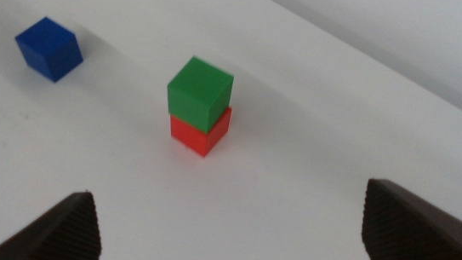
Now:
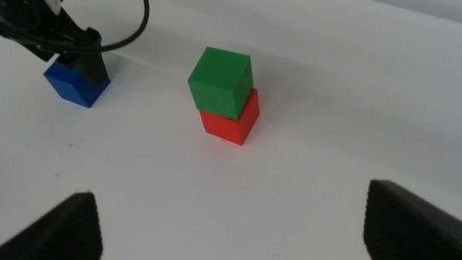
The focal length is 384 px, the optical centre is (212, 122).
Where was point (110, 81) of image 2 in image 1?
[81, 62]
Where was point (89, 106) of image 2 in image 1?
[55, 81]
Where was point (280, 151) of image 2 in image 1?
[239, 173]
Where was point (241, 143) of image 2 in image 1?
[203, 156]
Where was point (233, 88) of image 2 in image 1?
[211, 103]
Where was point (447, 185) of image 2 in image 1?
hidden
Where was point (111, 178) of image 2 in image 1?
[62, 162]
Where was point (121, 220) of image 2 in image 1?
hidden
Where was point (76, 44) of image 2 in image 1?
moved
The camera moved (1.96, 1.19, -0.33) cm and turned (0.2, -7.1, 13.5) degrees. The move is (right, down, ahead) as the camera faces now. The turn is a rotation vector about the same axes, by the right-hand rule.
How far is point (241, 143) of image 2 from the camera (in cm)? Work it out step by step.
Match in image 1: (203, 156)
Lens distortion: small
Without the rotation = (203, 156) rotated by (-0.2, 7.1, -13.5) degrees = (259, 153)
Shift in x = 259 - 241 = 18 px
Pixels from centre = 259 - 212 = 47 px
Depth = (focal length * move right - pixels from centre * move ahead) / shift = (384 * 1.96 - 47 * (-0.33)) / 18 = (752.64 - (-15.51)) / 18 = 768.15 / 18 = 42.7 cm
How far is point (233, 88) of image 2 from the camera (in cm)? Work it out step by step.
Match in image 1: (211, 103)
Lens distortion: small
Without the rotation = (211, 103) rotated by (-0.2, 7.1, -13.5) degrees = (254, 99)
Shift in x = 254 - 233 = 21 px
Pixels from centre = 254 - 212 = 42 px
Depth = (focal length * move right - pixels from centre * move ahead) / shift = (384 * 1.96 - 42 * (-0.33)) / 21 = (752.64 - (-13.86)) / 21 = 766.5 / 21 = 36.5 cm
